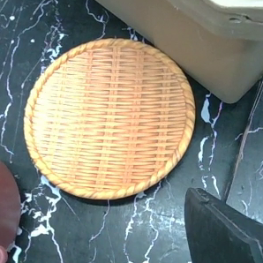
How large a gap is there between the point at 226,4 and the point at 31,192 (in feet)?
0.892

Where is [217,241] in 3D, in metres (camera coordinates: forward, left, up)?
(0.108, -0.024, -0.031)

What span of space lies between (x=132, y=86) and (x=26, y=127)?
0.121 meters

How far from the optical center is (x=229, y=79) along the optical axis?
34.8cm

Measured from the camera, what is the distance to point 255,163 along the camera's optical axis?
38.2 centimetres

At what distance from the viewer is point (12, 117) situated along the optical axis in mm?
434

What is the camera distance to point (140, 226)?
37.3 cm

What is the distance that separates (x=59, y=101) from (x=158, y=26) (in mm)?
130

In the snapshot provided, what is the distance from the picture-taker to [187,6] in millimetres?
259

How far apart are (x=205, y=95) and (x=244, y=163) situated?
83 mm

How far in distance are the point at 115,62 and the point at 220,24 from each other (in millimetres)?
190

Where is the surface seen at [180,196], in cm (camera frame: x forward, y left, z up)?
(37.9, -4.8, -6.4)

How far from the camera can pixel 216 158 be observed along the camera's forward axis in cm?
38.8

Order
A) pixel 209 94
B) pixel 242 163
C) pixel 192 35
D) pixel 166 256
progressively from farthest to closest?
pixel 209 94 > pixel 242 163 > pixel 166 256 > pixel 192 35

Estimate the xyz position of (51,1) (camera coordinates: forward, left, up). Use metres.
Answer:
(0.487, 0.102, 0.165)

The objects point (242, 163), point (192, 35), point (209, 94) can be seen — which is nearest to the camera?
point (192, 35)

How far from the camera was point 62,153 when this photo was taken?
0.394 m

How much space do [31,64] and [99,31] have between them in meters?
0.091

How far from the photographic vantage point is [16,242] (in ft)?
1.251

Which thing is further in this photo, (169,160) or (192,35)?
(169,160)

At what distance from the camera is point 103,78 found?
0.422m

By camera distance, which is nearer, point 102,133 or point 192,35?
point 192,35

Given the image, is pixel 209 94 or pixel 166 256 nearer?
pixel 166 256
